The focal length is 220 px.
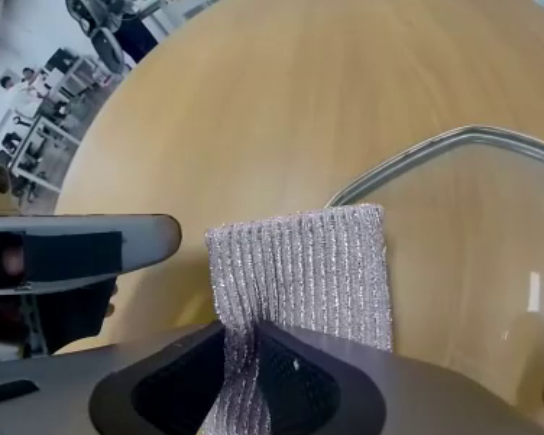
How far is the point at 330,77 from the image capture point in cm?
18.8

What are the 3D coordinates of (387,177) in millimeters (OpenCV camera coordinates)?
(76, -26, 137)

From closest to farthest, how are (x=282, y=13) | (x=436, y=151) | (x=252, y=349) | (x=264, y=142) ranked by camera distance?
(x=252, y=349) → (x=436, y=151) → (x=264, y=142) → (x=282, y=13)

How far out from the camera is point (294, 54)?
221mm

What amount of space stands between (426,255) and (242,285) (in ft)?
0.340

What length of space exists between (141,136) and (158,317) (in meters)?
0.251

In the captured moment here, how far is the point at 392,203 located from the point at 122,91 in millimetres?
576

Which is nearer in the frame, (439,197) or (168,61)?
(439,197)

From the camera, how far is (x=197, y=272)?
0.158m

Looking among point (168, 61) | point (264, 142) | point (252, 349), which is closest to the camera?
point (252, 349)

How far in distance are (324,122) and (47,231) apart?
0.192 m

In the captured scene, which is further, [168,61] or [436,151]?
[168,61]

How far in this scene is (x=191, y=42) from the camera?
35.4 cm

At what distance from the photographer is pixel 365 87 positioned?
0.171 meters

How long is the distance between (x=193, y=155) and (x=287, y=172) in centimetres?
10.7

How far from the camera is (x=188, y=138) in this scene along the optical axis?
224 millimetres

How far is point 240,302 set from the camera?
0.341 feet

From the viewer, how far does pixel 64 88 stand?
264.5cm

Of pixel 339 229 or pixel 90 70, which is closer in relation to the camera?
pixel 339 229

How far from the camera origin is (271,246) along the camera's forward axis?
111 millimetres

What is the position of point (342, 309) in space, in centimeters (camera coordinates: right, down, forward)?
(3.8, 4.9, 11.2)

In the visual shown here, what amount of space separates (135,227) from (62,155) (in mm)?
4314

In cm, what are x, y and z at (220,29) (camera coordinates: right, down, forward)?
(-8.6, -35.8, 33.0)
